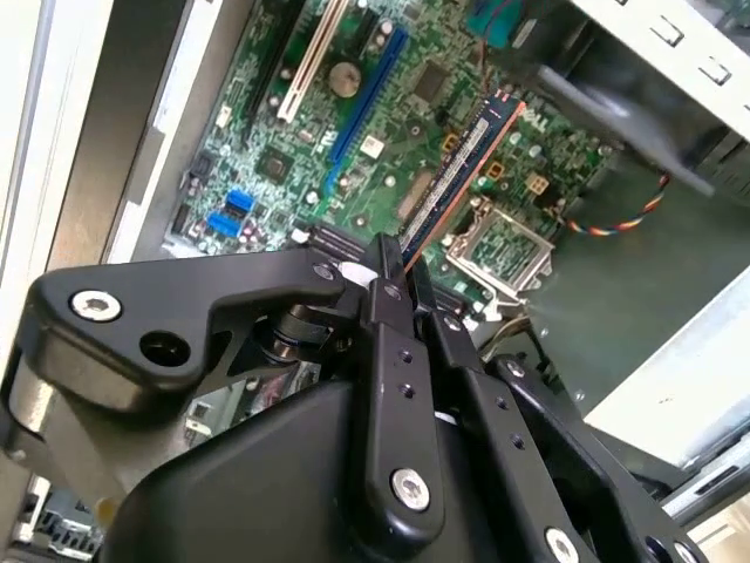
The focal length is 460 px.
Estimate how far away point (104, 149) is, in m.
0.164
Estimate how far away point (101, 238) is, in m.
0.183
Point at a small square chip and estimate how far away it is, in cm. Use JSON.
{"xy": [434, 76], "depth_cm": 29.5}
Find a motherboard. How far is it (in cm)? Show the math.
Position in the image: (347, 100)
Edge pixels: (218, 100), (589, 185)
Span in the image = sqrt((589 - 218)^2 + (185 - 100)^2) = 381 px
Physical span ≈ 26.1 cm
Depth = focal length * physical span / span in the image = 460 * 26.1 / 381 = 31.5 cm
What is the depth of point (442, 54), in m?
0.290
